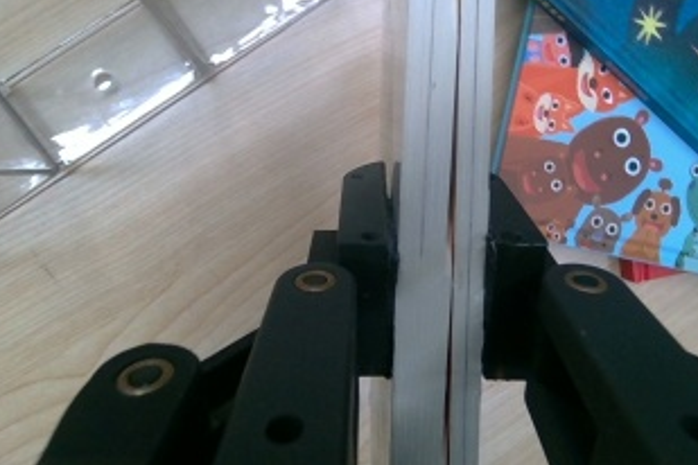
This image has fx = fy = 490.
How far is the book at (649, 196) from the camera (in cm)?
26.1
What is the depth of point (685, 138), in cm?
24.8
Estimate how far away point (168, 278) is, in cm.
23.5
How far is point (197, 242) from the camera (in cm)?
23.6
